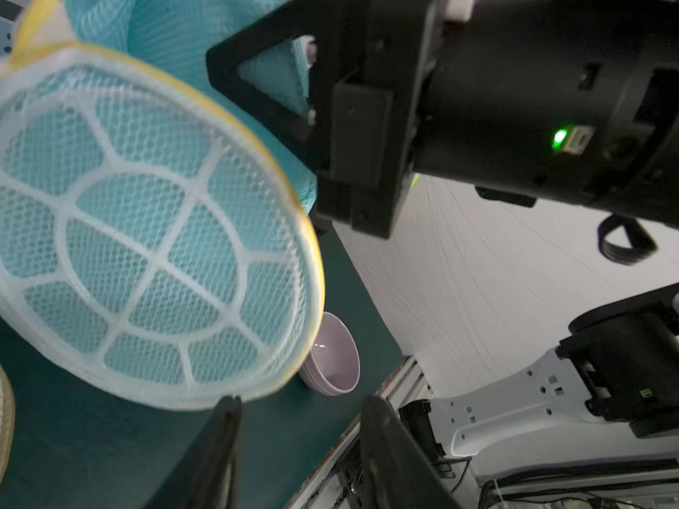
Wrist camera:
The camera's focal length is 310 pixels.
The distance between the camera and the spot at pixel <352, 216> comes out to 107 mm.
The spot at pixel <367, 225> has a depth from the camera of 106 mm.
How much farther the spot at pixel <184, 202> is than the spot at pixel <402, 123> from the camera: 35 mm.
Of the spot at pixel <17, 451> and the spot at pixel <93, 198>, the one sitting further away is the spot at pixel <17, 451>.
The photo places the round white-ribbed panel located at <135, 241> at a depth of 127 mm.
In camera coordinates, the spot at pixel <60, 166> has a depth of 108 mm.
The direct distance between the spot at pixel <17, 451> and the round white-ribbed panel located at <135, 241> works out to 231 mm.
